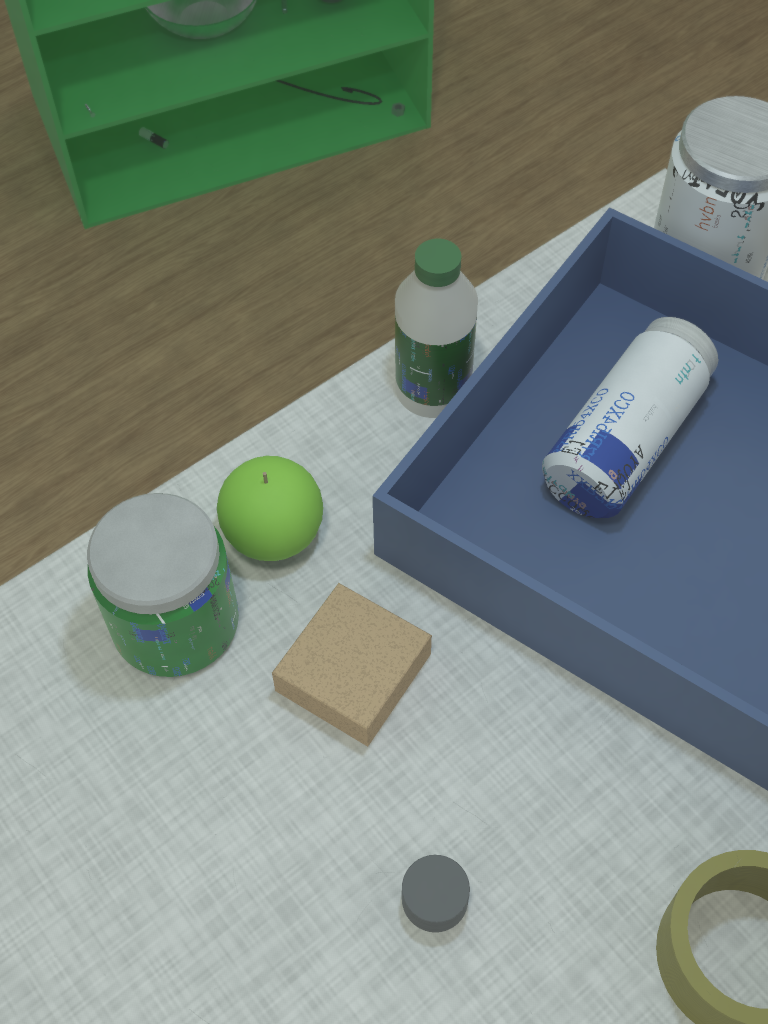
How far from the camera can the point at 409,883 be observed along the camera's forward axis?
76.1 centimetres

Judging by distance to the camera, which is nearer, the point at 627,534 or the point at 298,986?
the point at 298,986

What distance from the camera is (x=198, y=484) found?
93.2 centimetres

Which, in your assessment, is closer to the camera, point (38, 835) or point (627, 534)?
point (38, 835)

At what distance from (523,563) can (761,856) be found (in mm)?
248

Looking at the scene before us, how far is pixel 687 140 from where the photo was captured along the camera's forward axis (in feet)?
2.984

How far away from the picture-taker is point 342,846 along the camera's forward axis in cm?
79.6

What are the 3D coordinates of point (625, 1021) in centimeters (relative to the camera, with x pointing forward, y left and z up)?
(74.2, -13.5, -28.5)

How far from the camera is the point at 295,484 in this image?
858mm

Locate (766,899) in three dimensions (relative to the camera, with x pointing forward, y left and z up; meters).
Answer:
(0.776, -0.223, -0.226)

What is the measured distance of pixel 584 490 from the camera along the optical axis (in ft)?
2.883

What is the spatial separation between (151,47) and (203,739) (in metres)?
1.391

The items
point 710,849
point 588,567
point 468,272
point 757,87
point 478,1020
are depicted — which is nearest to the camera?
point 478,1020

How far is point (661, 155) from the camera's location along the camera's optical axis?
206.3 centimetres

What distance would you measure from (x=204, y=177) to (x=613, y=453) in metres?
1.332

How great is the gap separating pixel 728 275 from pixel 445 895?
1.547ft

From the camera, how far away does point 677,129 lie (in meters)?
2.092
